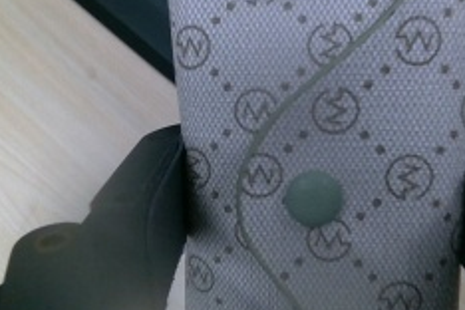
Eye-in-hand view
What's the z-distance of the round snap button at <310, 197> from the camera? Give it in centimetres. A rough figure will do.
Roughly 8 centimetres.

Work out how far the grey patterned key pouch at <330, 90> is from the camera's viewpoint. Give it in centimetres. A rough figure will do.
Roughly 7 centimetres.

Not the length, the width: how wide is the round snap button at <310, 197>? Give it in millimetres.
Roughly 10 millimetres.

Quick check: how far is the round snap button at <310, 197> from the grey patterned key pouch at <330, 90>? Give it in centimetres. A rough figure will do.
Roughly 2 centimetres.

